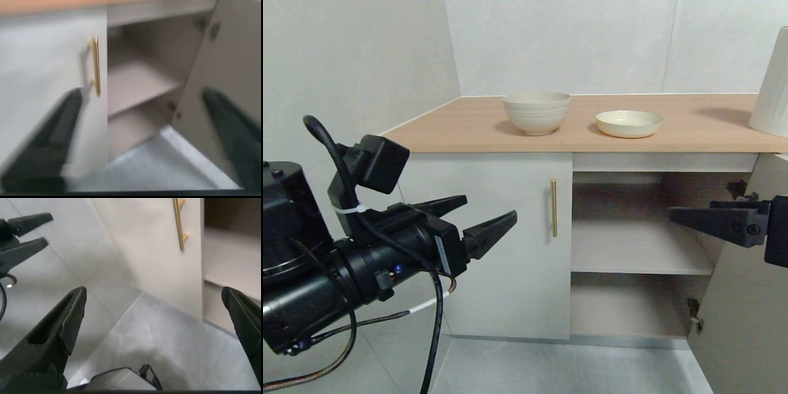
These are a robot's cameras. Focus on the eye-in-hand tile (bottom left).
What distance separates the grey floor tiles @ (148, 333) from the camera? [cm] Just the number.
98.1
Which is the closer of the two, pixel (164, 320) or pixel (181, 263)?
pixel (181, 263)
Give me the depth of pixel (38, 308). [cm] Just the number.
67.6
